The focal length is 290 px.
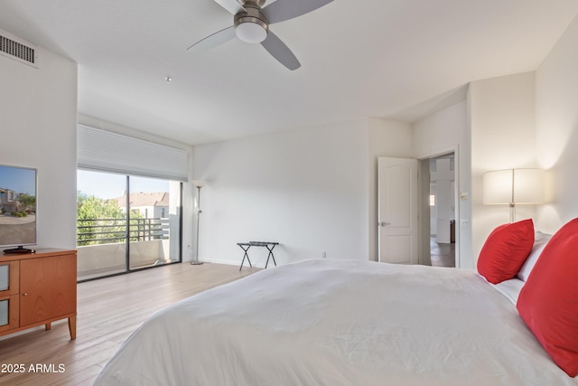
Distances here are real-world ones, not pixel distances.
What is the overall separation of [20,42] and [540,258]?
4.08 m

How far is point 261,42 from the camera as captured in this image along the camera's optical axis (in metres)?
2.19

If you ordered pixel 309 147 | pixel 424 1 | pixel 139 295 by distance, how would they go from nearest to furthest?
pixel 424 1, pixel 139 295, pixel 309 147

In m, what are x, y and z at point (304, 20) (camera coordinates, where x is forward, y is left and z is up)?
(2.34, -0.13, 1.39)

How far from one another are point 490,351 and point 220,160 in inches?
230

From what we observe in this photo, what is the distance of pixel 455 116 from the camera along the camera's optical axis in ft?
13.2

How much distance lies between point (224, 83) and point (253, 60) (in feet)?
2.14

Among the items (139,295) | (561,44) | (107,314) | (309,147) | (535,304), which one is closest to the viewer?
(535,304)

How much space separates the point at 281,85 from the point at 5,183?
9.22ft

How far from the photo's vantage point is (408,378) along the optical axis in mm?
837

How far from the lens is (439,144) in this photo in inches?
171

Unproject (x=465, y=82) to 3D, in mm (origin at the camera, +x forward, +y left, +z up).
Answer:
(3404, -2077, 1296)

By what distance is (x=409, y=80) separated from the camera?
3354 mm

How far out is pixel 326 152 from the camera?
511 cm

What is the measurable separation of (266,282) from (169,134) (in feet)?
15.6

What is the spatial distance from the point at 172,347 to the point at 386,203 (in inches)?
159

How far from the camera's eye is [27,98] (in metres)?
2.66

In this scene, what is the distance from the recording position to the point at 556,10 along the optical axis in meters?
2.21

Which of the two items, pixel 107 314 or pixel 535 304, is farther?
pixel 107 314

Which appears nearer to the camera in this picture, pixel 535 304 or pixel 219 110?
pixel 535 304

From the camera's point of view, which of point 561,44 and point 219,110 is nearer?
point 561,44

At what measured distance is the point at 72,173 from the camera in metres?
2.99

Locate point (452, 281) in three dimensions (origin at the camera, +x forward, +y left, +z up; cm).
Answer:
(181, -103, -55)
